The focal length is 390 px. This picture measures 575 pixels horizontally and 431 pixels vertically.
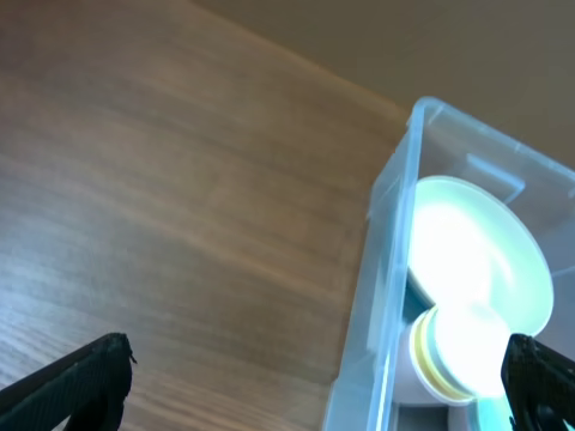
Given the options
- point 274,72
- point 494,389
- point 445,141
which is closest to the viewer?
point 494,389

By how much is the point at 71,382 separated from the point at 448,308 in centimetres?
27.4

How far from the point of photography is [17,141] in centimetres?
40.2

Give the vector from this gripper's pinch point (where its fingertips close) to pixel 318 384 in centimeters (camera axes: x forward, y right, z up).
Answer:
(26.3, 2.2, -12.3)

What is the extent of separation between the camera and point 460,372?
26.5 centimetres

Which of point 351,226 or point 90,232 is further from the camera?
point 351,226

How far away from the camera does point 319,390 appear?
1.166 feet

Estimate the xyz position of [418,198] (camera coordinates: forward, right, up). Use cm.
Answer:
(43.4, 15.0, 2.0)

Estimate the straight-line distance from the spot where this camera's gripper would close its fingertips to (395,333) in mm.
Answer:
186

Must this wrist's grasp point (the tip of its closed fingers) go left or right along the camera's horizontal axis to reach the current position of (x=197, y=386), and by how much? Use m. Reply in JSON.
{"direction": "left", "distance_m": 0.082}

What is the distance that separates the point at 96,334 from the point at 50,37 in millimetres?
367

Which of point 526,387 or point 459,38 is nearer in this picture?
point 526,387

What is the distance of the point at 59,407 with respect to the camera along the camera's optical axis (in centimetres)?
7.4

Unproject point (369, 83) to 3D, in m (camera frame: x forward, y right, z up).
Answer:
(0.610, 0.131, 0.211)

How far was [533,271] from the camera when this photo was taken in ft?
1.41

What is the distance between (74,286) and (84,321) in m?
0.03

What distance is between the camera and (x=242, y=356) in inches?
13.93

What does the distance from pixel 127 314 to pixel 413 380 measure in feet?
0.81

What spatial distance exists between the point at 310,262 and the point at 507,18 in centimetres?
40.7

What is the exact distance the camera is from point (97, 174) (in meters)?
0.41

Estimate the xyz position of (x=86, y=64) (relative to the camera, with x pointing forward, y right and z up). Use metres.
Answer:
(0.478, -0.236, 0.180)

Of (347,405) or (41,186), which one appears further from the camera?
(41,186)

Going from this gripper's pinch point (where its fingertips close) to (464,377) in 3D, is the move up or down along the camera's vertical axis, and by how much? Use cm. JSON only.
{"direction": "down", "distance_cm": 8.1}

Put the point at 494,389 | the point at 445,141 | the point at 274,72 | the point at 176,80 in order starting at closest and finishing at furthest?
the point at 494,389, the point at 445,141, the point at 176,80, the point at 274,72

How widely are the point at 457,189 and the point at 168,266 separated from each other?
0.34 metres

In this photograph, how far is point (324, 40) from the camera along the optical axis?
580 mm

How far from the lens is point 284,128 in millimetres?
521
